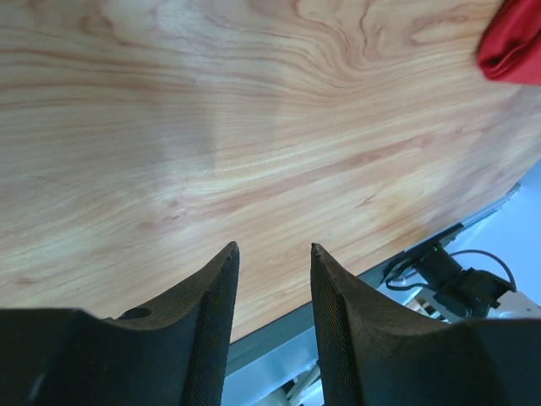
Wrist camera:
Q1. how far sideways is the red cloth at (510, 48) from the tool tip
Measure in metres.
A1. 0.160 m to the right

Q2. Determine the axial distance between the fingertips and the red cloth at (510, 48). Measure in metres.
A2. 0.145 m

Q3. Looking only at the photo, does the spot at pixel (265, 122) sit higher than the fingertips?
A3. yes

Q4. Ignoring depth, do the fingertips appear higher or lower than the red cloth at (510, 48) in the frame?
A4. lower

